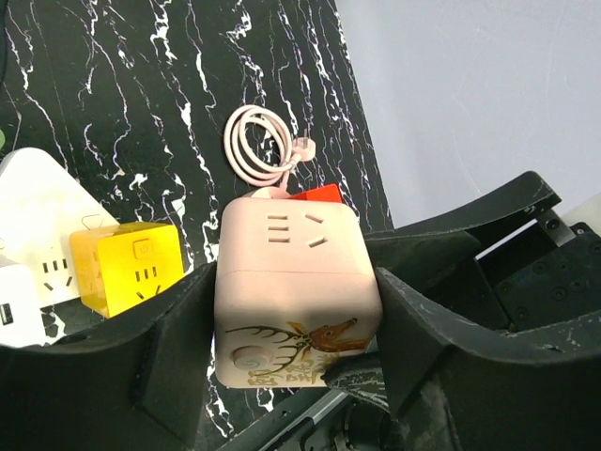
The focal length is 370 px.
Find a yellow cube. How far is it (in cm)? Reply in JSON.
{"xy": [127, 268], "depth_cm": 25.3}
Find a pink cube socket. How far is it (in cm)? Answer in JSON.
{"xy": [296, 283], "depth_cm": 11.8}
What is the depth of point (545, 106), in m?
0.550
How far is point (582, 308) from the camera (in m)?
0.154
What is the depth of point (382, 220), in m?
0.676
